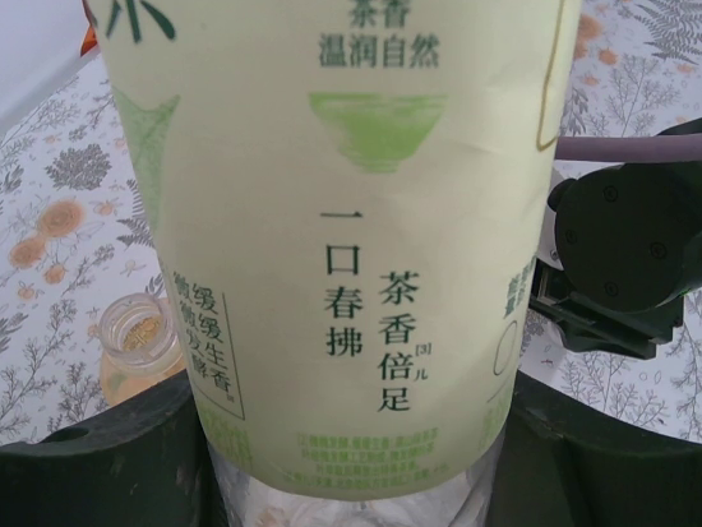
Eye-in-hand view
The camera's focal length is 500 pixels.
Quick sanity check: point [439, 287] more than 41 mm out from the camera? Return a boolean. True
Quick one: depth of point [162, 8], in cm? 5.3 cm.
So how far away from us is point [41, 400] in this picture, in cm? 38.4 cm.
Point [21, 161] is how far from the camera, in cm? 49.6 cm.
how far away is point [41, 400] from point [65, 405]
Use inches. 0.8 in.
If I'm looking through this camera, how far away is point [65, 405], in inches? 15.0 in.
